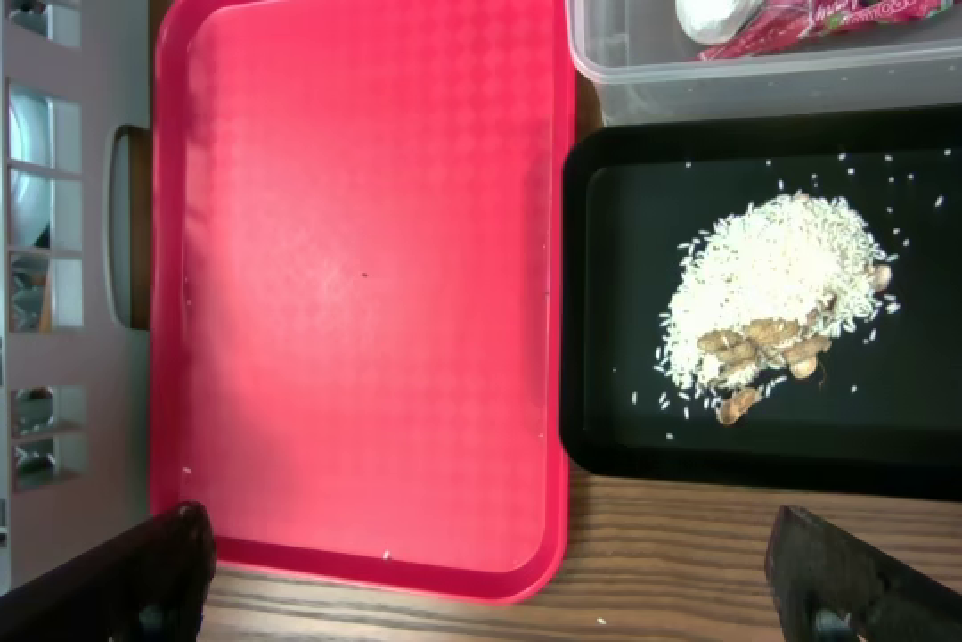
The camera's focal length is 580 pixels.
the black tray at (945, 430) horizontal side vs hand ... Right.
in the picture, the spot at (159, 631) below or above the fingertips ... Below.
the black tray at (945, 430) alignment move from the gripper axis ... 24 cm to the right, 10 cm down.
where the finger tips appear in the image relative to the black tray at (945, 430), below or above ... Below.
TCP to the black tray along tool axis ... 18 cm.
